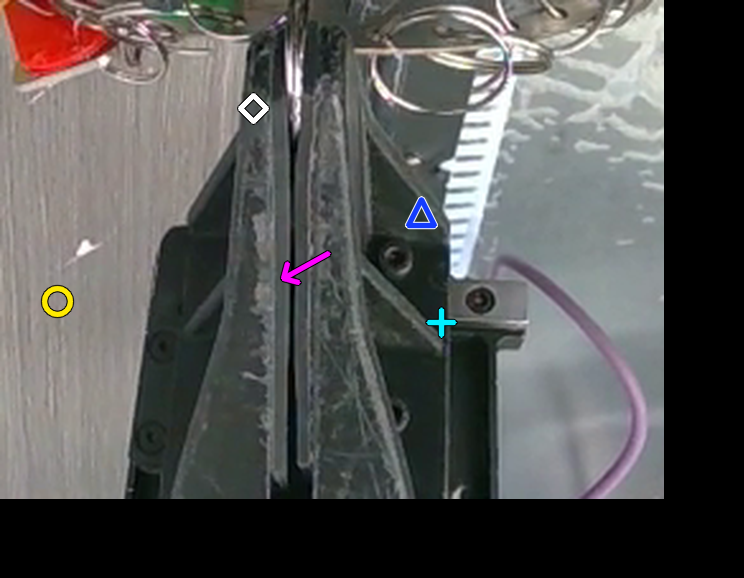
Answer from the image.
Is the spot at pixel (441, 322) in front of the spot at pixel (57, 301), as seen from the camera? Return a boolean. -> True
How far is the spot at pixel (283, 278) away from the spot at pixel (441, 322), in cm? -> 5.2 cm.
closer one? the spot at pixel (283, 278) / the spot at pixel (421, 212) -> The spot at pixel (283, 278).
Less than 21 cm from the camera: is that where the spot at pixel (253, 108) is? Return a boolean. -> True
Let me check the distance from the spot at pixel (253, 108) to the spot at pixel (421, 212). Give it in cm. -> 6.0 cm.
